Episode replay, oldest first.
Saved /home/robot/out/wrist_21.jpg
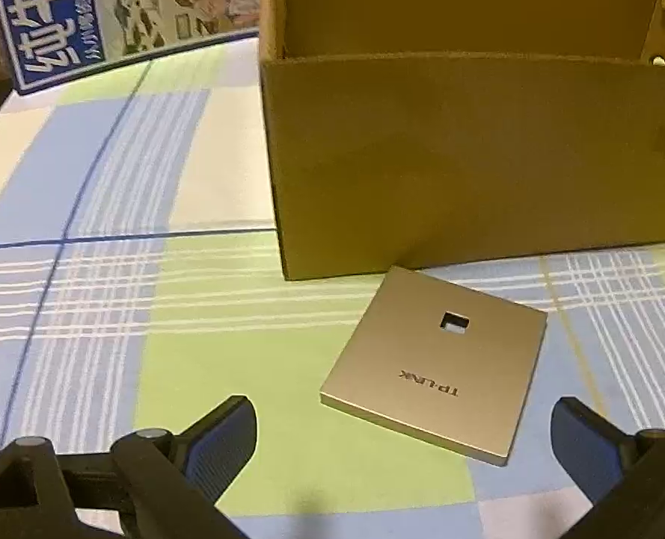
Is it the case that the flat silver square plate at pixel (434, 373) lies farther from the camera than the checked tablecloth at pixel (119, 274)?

No.

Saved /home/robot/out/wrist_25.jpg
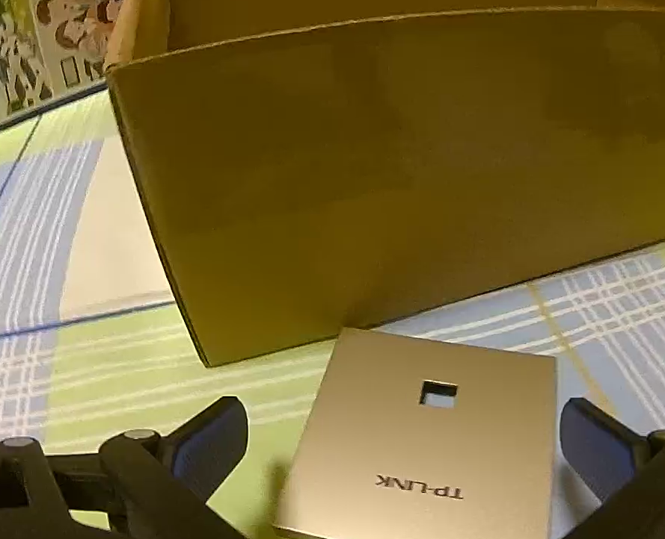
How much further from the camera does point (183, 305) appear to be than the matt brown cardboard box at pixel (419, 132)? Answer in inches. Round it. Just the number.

1

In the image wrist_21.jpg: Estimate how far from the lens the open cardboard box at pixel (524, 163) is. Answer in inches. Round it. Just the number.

10

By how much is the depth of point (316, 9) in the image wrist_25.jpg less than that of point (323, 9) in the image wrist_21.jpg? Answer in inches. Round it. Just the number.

2

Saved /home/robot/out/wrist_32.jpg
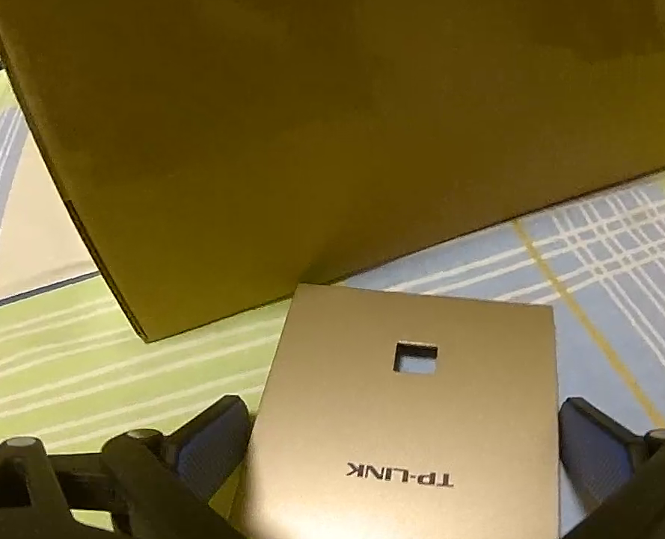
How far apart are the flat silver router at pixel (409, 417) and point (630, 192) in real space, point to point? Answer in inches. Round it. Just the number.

6

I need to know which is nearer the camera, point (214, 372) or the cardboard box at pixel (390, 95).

cardboard box at pixel (390, 95)

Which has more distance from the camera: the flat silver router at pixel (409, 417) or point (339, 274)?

point (339, 274)

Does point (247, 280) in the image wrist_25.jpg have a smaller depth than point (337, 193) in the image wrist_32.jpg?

No.

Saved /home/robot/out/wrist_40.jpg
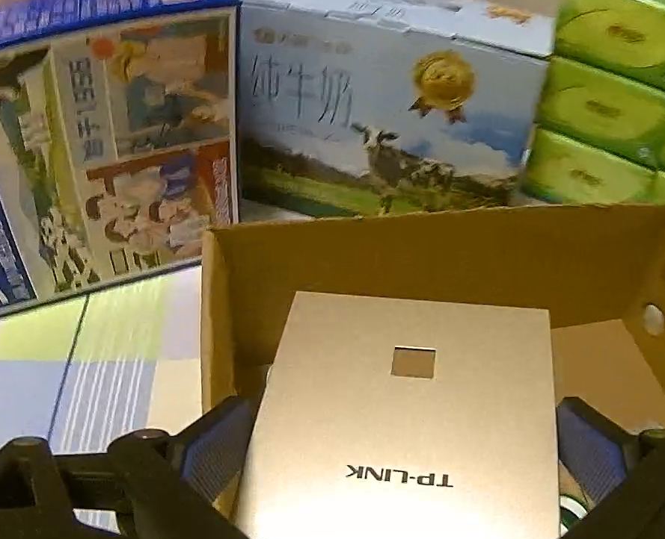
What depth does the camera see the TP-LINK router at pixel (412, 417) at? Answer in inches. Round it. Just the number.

6

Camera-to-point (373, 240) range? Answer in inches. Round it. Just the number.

13

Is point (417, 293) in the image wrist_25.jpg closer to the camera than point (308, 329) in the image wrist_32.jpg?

No.

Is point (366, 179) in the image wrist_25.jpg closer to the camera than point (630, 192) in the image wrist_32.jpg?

Yes.

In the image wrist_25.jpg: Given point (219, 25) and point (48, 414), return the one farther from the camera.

point (219, 25)

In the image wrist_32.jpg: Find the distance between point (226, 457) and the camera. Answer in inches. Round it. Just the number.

5

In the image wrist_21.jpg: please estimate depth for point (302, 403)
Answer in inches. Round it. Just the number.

10

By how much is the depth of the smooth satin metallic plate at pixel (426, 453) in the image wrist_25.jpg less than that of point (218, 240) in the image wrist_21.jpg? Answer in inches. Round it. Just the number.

6

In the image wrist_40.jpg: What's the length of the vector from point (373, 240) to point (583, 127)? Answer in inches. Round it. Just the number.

12

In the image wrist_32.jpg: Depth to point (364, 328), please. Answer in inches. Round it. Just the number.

7

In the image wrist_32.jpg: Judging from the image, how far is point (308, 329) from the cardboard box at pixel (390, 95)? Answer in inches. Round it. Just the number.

3

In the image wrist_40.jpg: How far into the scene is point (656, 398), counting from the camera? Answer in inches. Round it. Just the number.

15

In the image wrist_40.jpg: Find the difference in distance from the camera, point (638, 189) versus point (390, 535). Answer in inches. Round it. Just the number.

15

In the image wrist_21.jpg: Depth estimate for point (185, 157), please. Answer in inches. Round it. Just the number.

15

